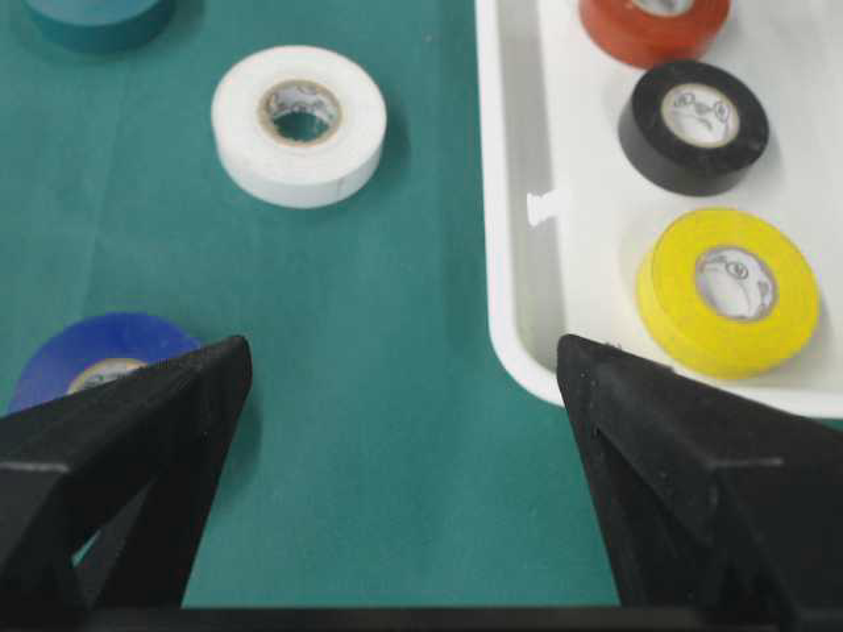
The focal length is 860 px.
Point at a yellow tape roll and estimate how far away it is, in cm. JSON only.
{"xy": [727, 289], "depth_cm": 37.0}
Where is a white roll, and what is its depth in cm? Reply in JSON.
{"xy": [279, 82], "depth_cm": 37.9}
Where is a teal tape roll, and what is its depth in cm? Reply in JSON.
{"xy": [81, 25], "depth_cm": 38.0}
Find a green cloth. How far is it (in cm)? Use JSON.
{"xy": [397, 474], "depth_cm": 32.7}
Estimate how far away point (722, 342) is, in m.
0.344
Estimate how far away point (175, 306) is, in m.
0.345
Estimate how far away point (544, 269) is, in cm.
37.2
